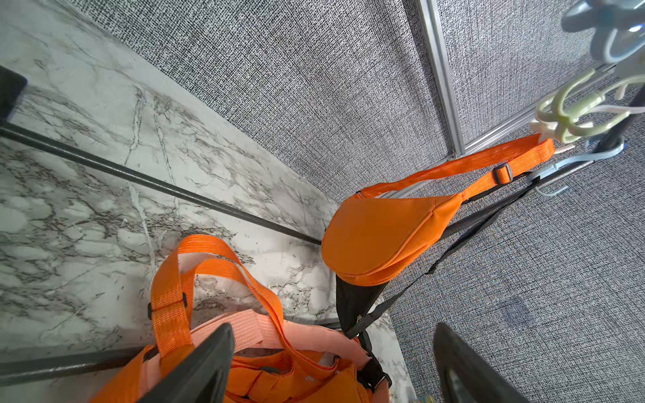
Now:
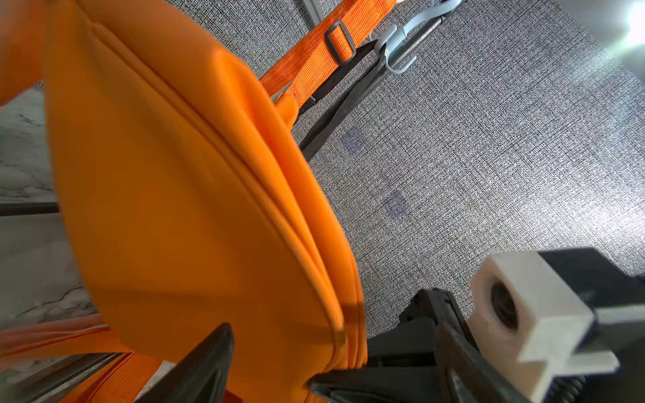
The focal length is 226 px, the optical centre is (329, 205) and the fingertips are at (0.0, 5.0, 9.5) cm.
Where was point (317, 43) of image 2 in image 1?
[486, 171]
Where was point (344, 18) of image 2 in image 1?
[510, 162]
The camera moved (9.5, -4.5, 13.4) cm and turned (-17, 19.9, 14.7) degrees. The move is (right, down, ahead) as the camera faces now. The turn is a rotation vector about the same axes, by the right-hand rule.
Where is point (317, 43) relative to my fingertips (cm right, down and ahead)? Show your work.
In image 1: (486, 171)
Lens distortion: small
Corrected for the turn = (486, 171) rotated by (17, -19.9, -14.7) degrees = (379, 80)
Parallax in x = 379 - 317 = 62 px
Pixels from centre = 379 - 329 = 50 px
Depth = (focal length × move right - pixels from centre × move ahead) / parallax = (226 × 9.5 - 50 × 13.4) / 62 = (2147 - 670) / 62 = 1477 / 62 = 23.8 cm
Right of the camera ≈ -1.2 cm
Down from the camera ≈ -16.0 cm
From the fingertips = (right, down, depth) - fingertips = (-1.2, -16.0, 23.8) - (0.0, 5.0, 9.5) = (-1.2, -21.0, 14.3) cm
Would closing now pinch that exact spot? no
